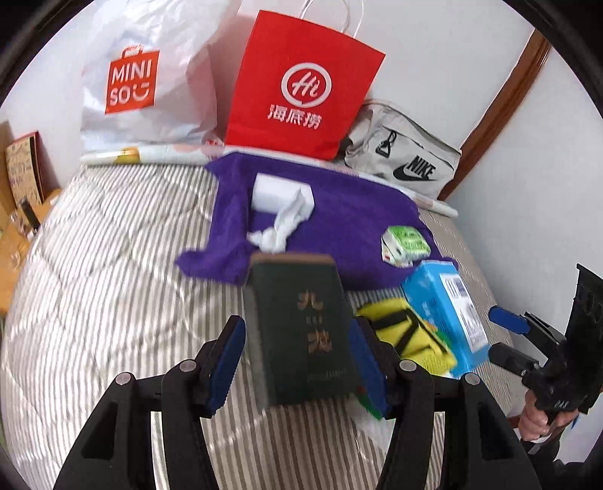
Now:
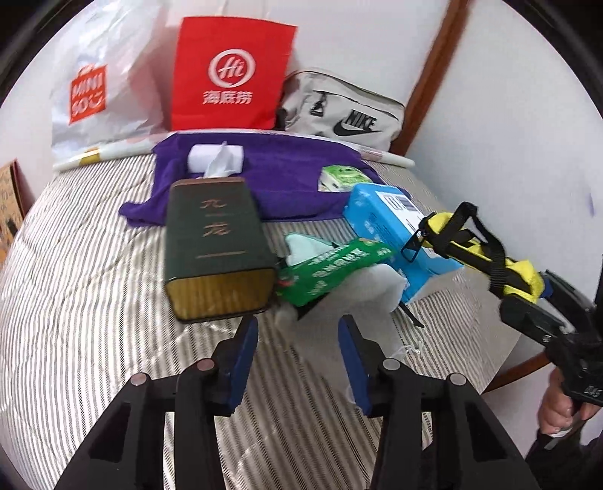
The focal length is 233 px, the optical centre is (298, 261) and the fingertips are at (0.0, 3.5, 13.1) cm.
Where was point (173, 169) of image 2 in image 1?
[241, 212]
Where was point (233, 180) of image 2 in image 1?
[323, 261]
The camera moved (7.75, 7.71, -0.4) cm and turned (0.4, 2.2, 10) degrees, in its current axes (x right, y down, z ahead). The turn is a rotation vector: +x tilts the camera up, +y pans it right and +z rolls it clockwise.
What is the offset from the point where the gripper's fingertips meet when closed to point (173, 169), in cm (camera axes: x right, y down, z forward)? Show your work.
Same point in image 1: (241, 212)
Lens distortion: too large to triangulate
Depth by eye ≈ 24.7 cm
Right of the camera ≈ -15.7 cm
Down from the camera ≈ -11.7 cm
Offset = (right, down, depth) - fingertips = (-15.7, -11.7, 24.7) - (0.0, 3.5, 13.1) = (-15.7, -15.2, 11.6) cm
Would the fingertips close on that exact spot? no
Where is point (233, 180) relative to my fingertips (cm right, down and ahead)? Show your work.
Same point in image 1: (323, 261)
Lens distortion: too large to triangulate
Depth by eye ≈ 21.1 cm
Right of the camera ≈ -6.3 cm
Down from the camera ≈ -7.9 cm
Offset = (right, down, depth) - fingertips = (-6.3, -7.9, 21.1) - (0.0, 3.5, 13.1) = (-6.3, -11.4, 8.0) cm
Would the fingertips close on that exact spot? no
